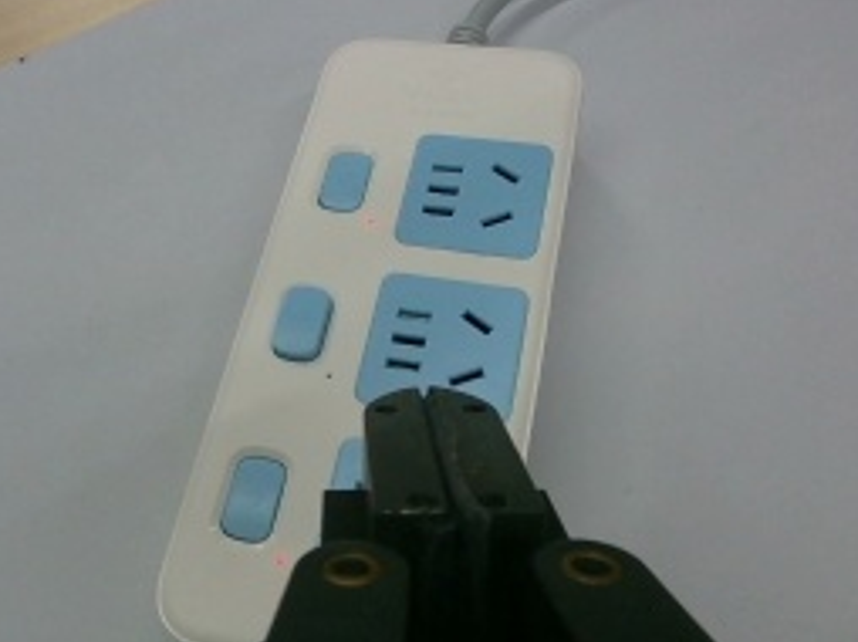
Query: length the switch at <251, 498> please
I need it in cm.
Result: 1.8 centimeters.
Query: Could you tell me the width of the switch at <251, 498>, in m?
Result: 0.012 meters.
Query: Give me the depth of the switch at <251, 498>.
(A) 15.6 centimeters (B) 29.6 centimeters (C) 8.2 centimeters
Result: A
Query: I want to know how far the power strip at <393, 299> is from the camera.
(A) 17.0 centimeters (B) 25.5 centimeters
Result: A
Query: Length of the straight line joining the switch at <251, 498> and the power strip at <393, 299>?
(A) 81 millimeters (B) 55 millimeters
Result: B
